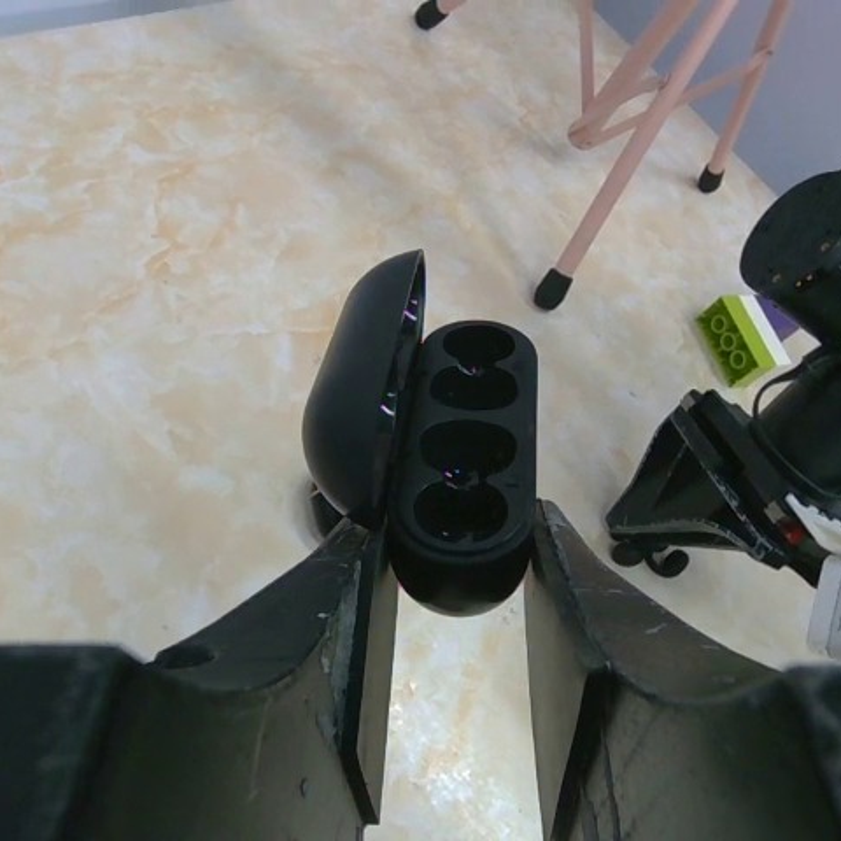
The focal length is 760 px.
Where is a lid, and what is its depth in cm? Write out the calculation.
Location: (354, 402)
Endpoints: (318, 371), (402, 390)
Size in pixels = √((402 − 318)² + (390 − 371)²) = 86 px
True size ≈ 1.4 cm
Depth = focal length × true size / size in pixels = 760 × 1.4 / 86 = 12.4 cm
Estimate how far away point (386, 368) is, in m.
0.12
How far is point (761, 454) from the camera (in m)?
0.35
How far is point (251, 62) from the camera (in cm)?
51.7
